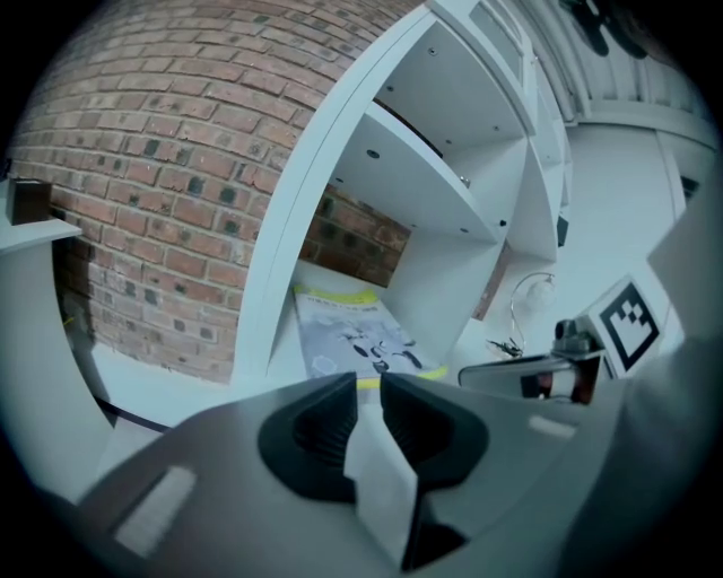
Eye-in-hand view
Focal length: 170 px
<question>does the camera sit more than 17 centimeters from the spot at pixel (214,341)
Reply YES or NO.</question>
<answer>YES</answer>
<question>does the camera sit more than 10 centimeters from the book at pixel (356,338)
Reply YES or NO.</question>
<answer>YES</answer>
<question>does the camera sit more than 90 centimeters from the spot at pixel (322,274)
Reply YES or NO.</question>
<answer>NO</answer>
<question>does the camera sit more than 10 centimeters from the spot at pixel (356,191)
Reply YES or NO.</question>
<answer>YES</answer>
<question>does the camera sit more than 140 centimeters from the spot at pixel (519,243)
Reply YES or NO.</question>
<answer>NO</answer>
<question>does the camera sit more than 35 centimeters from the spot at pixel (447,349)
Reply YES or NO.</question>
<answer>NO</answer>
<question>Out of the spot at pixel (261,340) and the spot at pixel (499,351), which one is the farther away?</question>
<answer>The spot at pixel (499,351)</answer>
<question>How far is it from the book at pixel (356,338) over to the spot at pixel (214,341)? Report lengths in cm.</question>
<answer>44.0 centimeters</answer>
